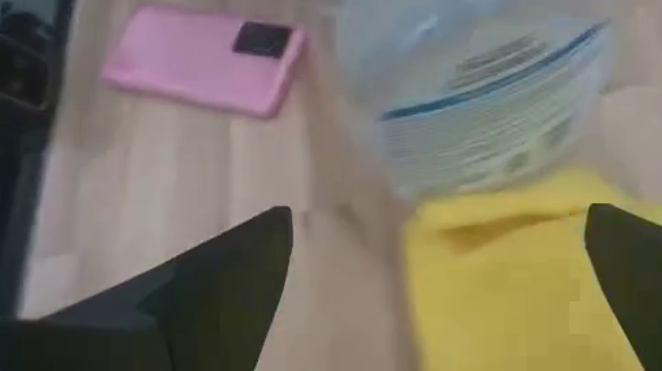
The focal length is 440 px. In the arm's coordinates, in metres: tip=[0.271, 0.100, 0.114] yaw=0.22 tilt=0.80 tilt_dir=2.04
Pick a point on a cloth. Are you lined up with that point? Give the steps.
Cloth: at (517, 325)
Spot straight below the gripper: (474, 272)
Error right in the image ~ 0.017 m
Error up in the image ~ -0.022 m
Image right, in the arm's axes = (cos(yaw), sin(yaw)) = (cos(0.22), sin(0.22)) = (0.976, 0.218)
Image up, in the arm's axes = (-sin(yaw), cos(yaw)) = (-0.218, 0.976)
Move = error right * image right + error up * image up = 0.017 * (0.976, 0.218) + (-0.022) * (-0.218, 0.976) = (0.021, -0.018) m
Goal = tip + move = (0.271, 0.100) + (0.021, -0.018) = (0.292, 0.082) m
Length of the move = sqrt(0.021**2 + (-0.018)**2) = 0.028 m
Lined up (within 0.02 m)? 0.028 >= 0.02, so no
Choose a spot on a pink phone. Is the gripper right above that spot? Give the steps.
Pink phone: at (208, 59)
Spot straight below the gripper: (474, 272)
Error right in the image ~ -0.179 m
Error up in the image ~ 0.153 m
Image right, in the arm's axes = (cos(yaw), sin(yaw)) = (cos(0.22), sin(0.22)) = (0.976, 0.218)
Image up, in the arm's axes = (-sin(yaw), cos(yaw)) = (-0.218, 0.976)
Move = error right * image right + error up * image up = -0.179 * (0.976, 0.218) + 0.153 * (-0.218, 0.976) = (-0.208, 0.110) m
Goal = tip + move = (0.271, 0.100) + (-0.208, 0.110) = (0.063, 0.210) m
Length of the move = sqrt((-0.208)**2 + 0.110**2) = 0.235 m
Lined up (within 0.02 m)? 0.235 >= 0.02, so no
